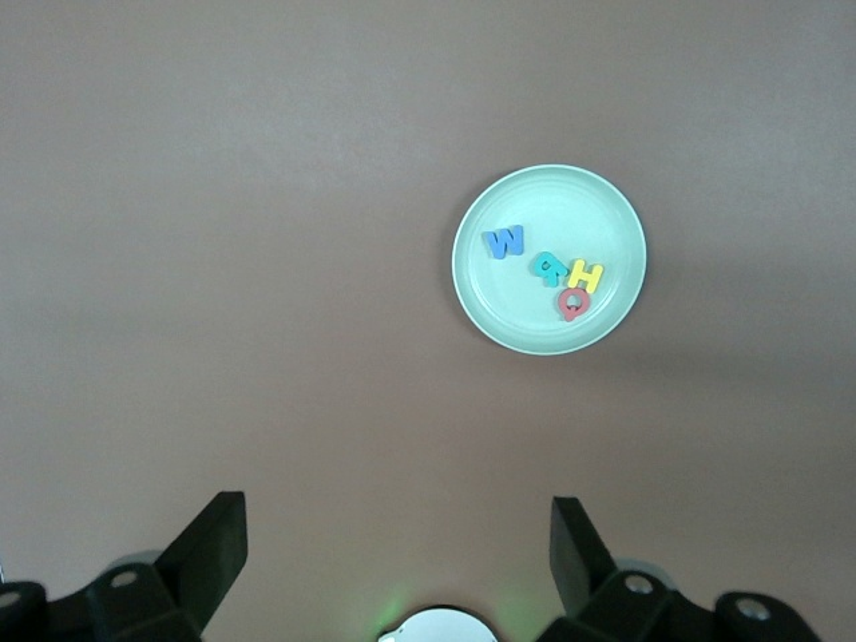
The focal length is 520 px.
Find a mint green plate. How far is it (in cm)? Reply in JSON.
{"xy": [571, 213], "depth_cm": 54.6}
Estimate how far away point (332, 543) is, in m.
0.69
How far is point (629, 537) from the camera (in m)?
0.64
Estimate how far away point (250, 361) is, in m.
0.63
